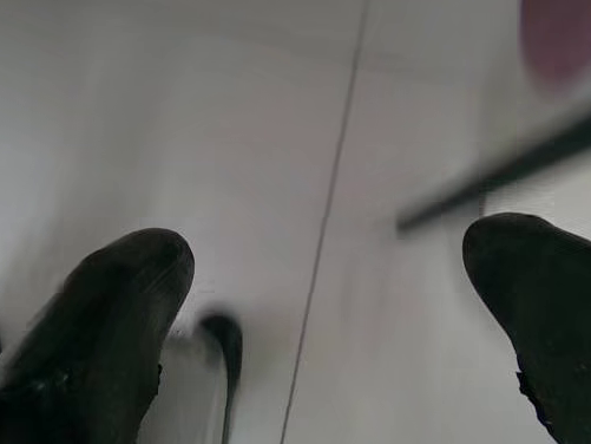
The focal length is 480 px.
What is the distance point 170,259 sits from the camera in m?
0.092

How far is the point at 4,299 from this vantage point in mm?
596

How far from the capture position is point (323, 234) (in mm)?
632

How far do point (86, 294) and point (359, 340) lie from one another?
57.0 cm

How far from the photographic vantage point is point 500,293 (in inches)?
3.63

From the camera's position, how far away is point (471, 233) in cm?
10.1

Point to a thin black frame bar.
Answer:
[557,144]

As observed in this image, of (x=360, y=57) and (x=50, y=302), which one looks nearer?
(x=50, y=302)

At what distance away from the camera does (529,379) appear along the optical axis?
8.5 cm

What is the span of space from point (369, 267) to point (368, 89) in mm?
262

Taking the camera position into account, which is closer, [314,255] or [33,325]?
[33,325]

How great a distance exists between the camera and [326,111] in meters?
0.676

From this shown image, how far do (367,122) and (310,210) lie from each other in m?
0.156

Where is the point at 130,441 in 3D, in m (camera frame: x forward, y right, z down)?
(0.077, -0.026, 0.034)

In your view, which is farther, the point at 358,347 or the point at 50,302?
the point at 358,347

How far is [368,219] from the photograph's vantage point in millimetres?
640

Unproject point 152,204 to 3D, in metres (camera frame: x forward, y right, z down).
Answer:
(0.631, -0.190, -0.024)
